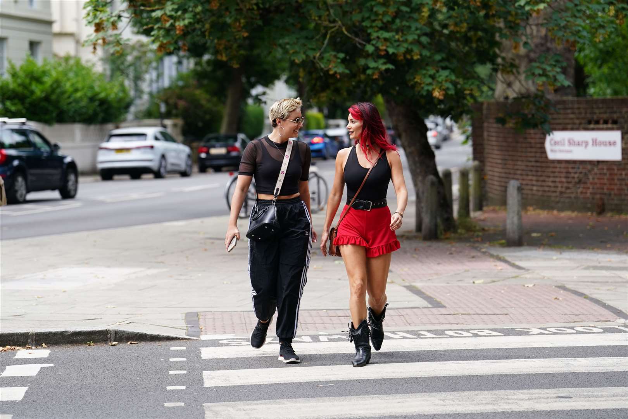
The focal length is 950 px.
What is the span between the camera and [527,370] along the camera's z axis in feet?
20.5

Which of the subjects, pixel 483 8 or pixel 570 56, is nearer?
pixel 483 8

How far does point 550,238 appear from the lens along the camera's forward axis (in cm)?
1391

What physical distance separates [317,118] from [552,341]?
60031 millimetres

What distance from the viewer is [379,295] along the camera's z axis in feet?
21.7

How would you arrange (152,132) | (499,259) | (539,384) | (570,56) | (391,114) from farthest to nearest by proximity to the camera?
(152,132)
(570,56)
(391,114)
(499,259)
(539,384)

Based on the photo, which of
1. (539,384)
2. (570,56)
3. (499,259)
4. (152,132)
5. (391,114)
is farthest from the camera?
(152,132)

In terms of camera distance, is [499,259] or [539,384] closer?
[539,384]

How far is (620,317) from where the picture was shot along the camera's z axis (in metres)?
8.13

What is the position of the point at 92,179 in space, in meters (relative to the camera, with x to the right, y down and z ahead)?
(-7.34, -0.98, 31.33)

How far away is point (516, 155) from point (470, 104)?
2.20 m

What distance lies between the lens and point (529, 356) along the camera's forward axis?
668 cm

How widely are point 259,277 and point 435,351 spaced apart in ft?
4.60

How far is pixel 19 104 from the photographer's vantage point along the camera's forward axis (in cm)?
3144

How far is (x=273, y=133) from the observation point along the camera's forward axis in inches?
256

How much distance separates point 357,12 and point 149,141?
1868cm

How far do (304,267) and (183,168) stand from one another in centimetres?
2629

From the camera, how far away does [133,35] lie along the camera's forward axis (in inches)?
1769

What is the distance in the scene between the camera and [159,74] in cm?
4425

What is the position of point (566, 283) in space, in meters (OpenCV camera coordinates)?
(2.63, 0.77, 9.84)

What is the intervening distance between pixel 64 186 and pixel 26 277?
12163 millimetres

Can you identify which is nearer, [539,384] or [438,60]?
[539,384]

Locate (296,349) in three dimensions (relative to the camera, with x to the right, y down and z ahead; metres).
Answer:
(-0.13, 1.03, 6.96)
